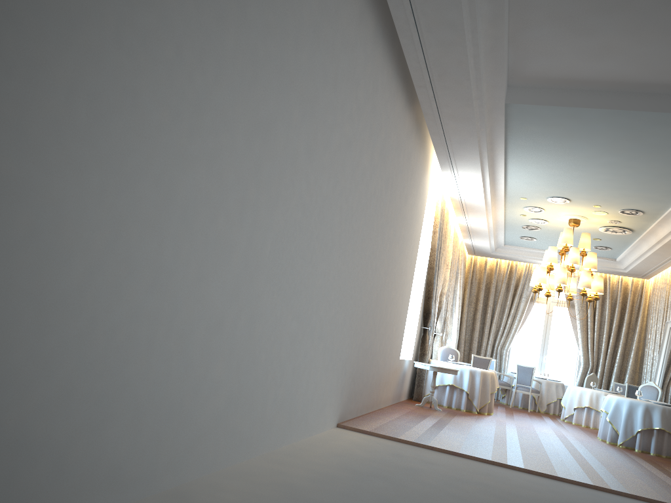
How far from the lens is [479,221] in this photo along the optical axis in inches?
515

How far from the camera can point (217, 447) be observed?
3.78 metres

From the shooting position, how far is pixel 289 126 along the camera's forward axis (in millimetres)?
4180

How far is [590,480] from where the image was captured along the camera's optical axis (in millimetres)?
6014

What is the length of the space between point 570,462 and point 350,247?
3820mm

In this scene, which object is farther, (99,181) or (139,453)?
(139,453)

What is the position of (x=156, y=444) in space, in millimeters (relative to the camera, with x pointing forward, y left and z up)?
(3095, 955, -1028)

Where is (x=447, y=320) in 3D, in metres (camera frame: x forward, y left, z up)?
(14.25, -2.76, -1.69)

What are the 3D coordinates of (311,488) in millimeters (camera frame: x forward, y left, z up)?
(3861, 159, -1574)

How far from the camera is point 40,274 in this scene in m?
2.18

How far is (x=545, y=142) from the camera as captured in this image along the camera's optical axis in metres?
8.60

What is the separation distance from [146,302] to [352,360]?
431 cm

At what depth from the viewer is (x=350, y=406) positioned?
708 centimetres

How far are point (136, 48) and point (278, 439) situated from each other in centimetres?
339

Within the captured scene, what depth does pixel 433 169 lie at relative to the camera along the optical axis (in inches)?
415

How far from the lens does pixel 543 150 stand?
8936 mm

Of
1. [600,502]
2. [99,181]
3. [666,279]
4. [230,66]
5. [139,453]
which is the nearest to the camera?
[99,181]

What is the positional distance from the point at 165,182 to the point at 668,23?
535 centimetres

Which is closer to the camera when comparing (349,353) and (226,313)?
(226,313)

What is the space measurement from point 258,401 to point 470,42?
4.08 m

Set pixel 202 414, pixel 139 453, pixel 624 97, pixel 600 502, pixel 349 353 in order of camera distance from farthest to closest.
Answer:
pixel 624 97, pixel 349 353, pixel 600 502, pixel 202 414, pixel 139 453

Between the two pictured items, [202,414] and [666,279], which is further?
[666,279]

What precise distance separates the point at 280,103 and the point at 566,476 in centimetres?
476
